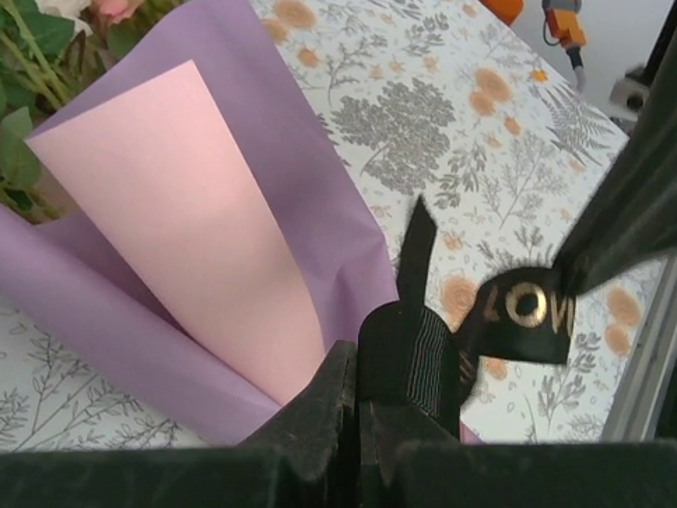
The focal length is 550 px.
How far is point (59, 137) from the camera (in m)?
0.21
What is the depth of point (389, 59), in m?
0.53
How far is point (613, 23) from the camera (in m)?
0.66
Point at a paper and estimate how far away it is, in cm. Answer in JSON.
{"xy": [164, 181], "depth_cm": 21.2}
